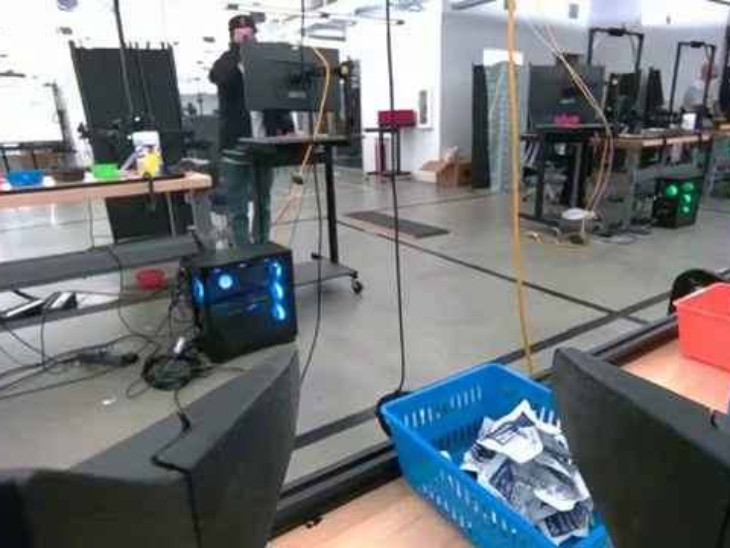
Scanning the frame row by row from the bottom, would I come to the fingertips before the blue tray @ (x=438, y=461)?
Nope.
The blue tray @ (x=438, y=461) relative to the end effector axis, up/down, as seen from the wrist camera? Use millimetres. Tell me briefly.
141 mm down in the tool frame.
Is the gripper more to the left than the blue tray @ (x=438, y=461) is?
Yep.
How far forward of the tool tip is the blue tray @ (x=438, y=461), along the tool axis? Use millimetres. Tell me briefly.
134 mm ahead.
